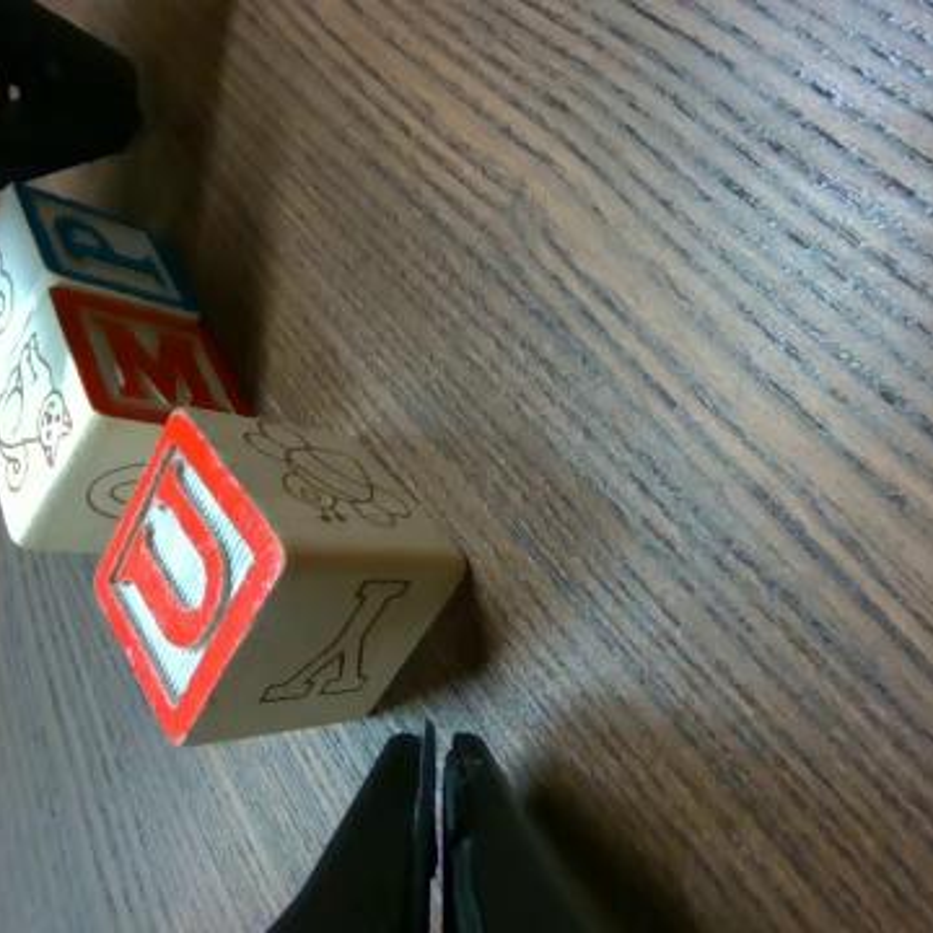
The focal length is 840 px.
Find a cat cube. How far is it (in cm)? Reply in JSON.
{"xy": [281, 566], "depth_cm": 8.7}
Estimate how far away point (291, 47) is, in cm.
14.6
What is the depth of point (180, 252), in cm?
16.3
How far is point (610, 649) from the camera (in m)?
0.094
